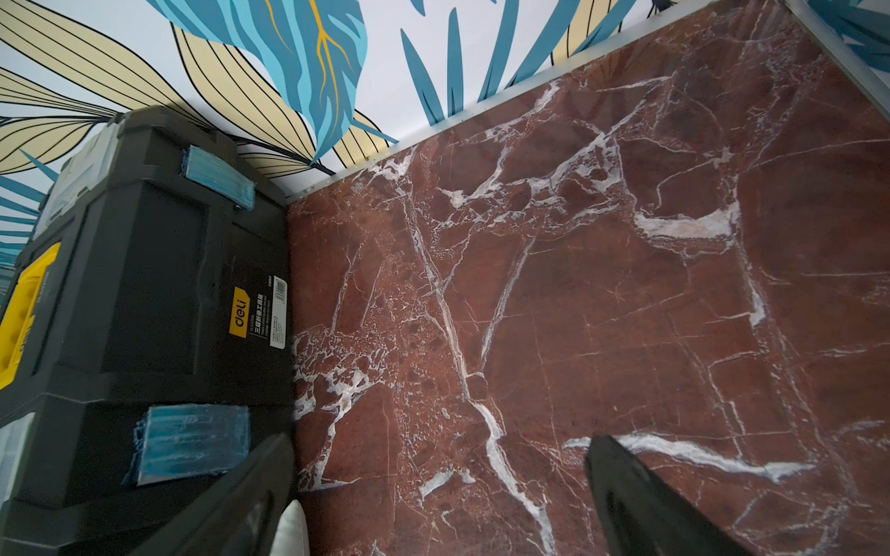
Prompt: Which way is the labelled toolbox at (146, 309), left or right of the gripper jaws?
Response: Left

Prompt: Checking: how far is the labelled toolbox at (146, 309) from my camera right now? No need to be exact.
Response: Approx. 0.25m

